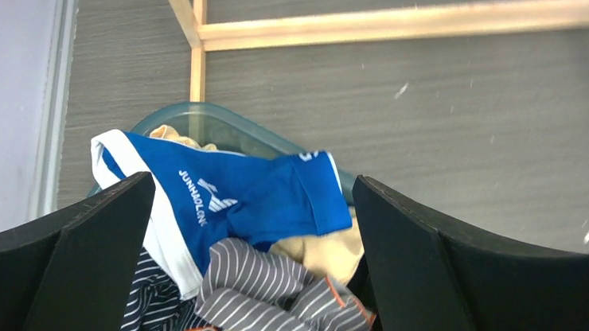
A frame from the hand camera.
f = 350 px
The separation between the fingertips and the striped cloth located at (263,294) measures 12.8 cm.
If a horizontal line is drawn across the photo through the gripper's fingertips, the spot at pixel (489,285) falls below it.
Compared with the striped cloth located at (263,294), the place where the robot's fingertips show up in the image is higher.
